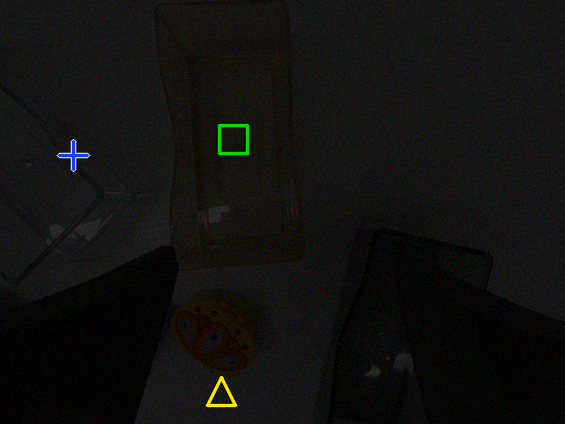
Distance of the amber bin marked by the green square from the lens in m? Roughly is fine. 0.29
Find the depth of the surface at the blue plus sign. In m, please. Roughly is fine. 0.29
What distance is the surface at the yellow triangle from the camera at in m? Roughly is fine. 0.30
